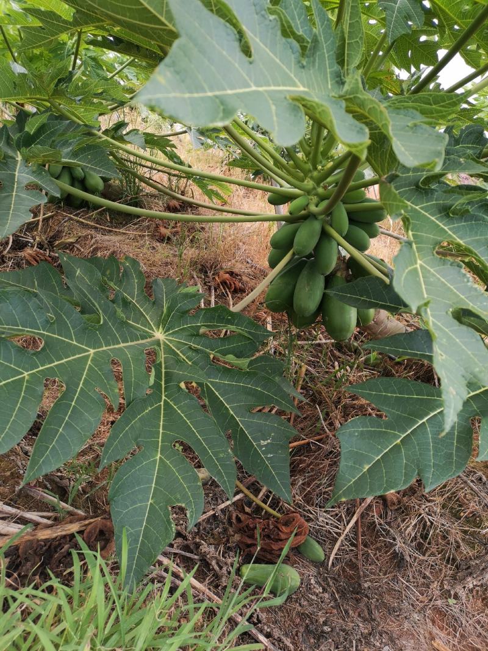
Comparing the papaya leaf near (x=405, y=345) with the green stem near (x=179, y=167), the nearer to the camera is the papaya leaf.
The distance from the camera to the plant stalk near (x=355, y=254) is 5.4 feet.
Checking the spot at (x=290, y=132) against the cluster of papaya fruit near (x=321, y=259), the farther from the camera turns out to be the cluster of papaya fruit near (x=321, y=259).
